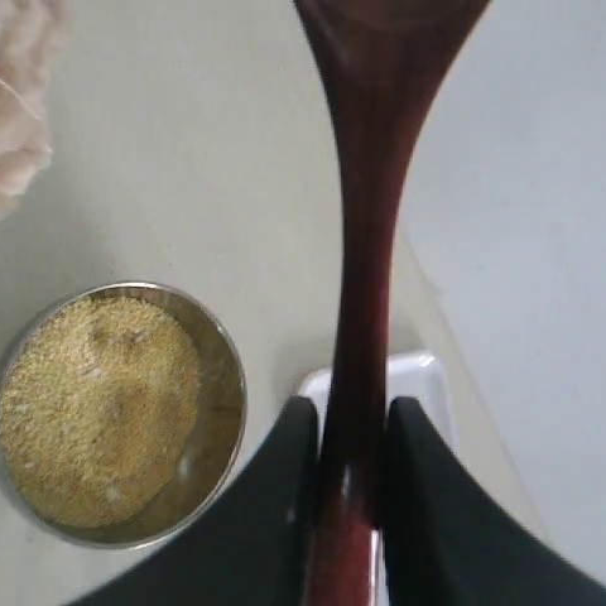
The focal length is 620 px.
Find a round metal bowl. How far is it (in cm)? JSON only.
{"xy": [213, 442], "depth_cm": 37.2}
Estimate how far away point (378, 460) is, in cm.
10.5
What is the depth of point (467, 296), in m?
0.61
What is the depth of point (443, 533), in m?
0.07
